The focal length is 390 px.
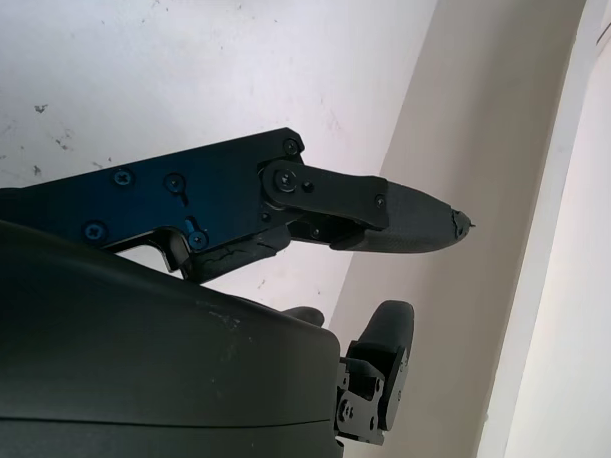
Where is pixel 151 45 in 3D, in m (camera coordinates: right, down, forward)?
(-0.089, -0.106, 0.228)

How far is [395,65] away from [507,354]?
0.404 meters

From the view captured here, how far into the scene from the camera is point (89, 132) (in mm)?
206

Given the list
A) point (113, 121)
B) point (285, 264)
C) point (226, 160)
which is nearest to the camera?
point (226, 160)

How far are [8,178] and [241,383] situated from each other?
173 mm

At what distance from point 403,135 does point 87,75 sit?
482 mm

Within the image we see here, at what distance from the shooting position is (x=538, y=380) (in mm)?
526

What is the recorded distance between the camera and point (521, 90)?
61.2 centimetres

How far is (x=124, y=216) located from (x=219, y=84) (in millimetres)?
230

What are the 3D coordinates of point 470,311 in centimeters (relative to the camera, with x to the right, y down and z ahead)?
(22.2, 11.1, 52.0)

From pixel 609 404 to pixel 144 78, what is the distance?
74.1cm

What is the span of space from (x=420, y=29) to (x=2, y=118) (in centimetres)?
59.8

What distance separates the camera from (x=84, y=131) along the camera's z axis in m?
0.203

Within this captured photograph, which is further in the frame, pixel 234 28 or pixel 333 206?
pixel 234 28

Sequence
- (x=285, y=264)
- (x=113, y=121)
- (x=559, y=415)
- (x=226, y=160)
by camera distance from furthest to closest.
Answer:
(x=559, y=415)
(x=285, y=264)
(x=113, y=121)
(x=226, y=160)

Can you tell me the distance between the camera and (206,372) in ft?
0.209

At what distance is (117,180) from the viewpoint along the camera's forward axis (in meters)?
0.072

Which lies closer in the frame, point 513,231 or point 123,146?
point 123,146

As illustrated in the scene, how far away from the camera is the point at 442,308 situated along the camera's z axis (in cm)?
52.8

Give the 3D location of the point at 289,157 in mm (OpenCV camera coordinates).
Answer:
(-4, -17, 93)

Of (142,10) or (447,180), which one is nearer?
(142,10)

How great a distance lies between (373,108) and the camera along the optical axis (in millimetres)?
513

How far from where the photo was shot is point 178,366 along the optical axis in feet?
0.199
